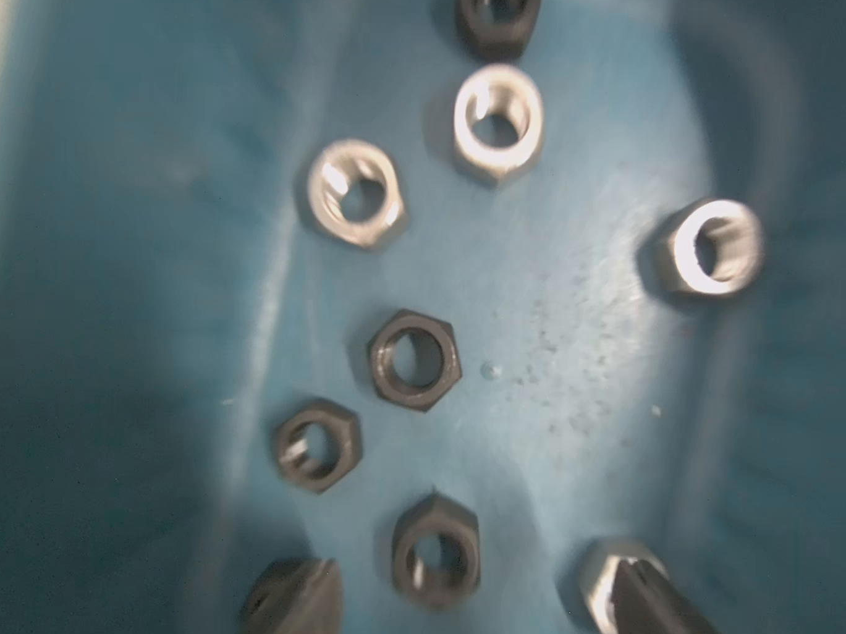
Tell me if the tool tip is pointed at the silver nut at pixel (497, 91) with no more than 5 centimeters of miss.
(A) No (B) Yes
A

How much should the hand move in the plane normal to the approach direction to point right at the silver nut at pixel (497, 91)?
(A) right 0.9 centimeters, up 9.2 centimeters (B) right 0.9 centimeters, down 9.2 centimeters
A

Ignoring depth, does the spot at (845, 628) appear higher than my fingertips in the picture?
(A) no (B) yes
A

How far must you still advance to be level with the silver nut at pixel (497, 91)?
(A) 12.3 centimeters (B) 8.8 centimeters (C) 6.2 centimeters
C

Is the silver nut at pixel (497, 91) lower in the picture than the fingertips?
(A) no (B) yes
A

